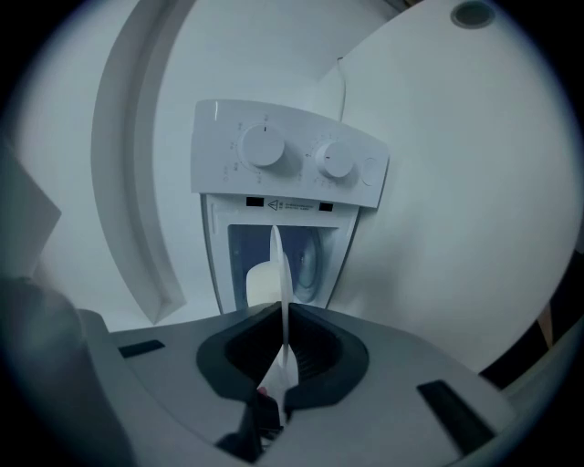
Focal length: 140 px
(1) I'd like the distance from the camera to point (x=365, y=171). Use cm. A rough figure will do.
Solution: 16
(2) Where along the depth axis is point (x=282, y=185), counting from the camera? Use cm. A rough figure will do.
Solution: 14
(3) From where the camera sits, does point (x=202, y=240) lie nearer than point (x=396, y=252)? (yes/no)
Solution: No.
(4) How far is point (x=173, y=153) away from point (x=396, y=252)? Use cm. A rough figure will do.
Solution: 65
